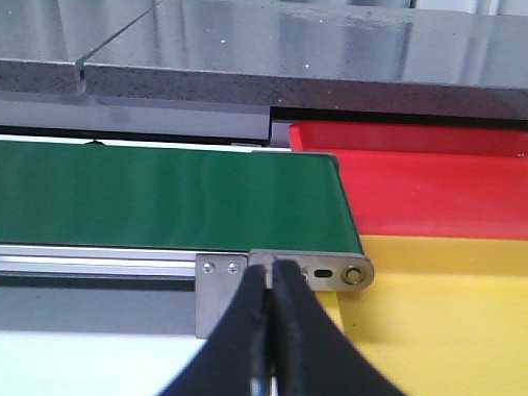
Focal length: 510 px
in the cam frame, jaws up or down toward the yellow tray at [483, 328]
down
Which direction, left or right, aligns the end effector with the yellow tray?
right
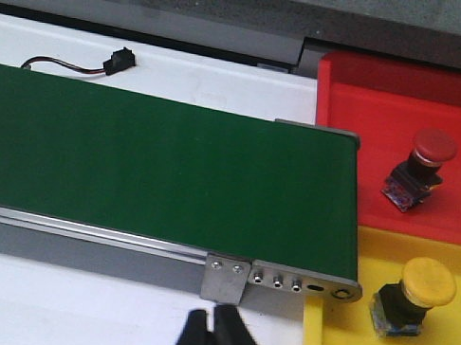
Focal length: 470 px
Which direction, left or right, aligns the end effector with the yellow button?
right
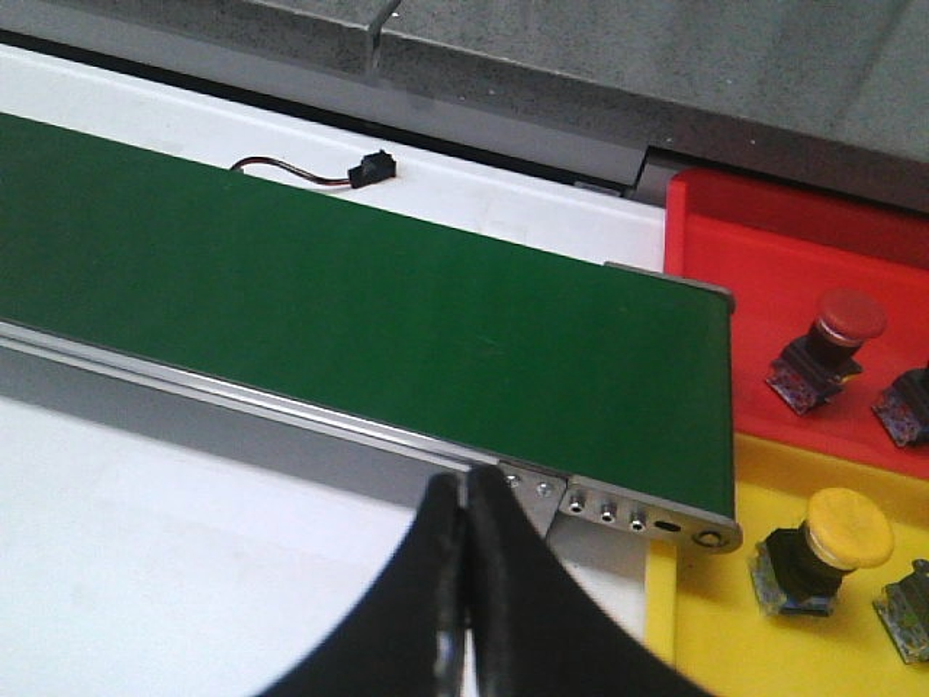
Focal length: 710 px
Which direction, left or right, aligns the end effector with the red button at [849, 312]?
right
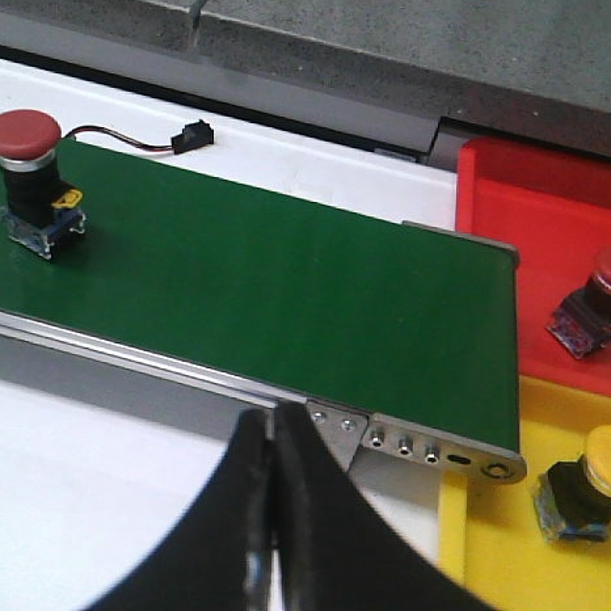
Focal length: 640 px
Which direction, left or right, aligns the end effector with the red button at [22, 135]?
left
